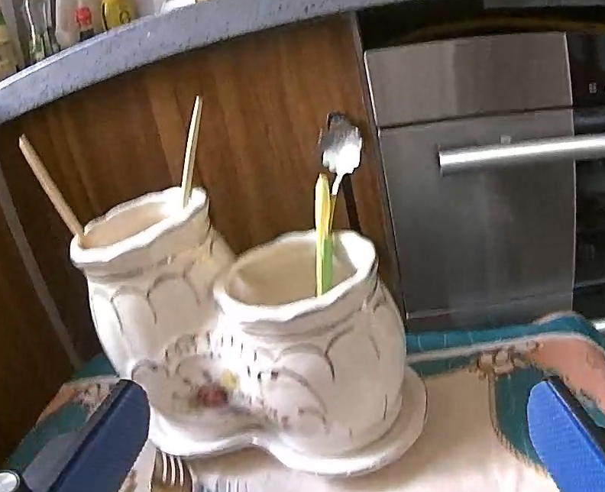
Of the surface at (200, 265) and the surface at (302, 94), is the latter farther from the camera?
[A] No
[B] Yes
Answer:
[B]
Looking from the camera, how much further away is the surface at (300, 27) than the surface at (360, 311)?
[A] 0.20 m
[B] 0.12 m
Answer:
[A]
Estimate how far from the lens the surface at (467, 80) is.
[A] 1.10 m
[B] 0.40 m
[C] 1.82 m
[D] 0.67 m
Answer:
[B]
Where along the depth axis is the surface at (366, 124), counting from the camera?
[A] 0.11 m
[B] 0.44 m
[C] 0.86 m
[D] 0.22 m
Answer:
[B]
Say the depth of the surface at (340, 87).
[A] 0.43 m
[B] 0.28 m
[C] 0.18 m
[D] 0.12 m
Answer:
[A]
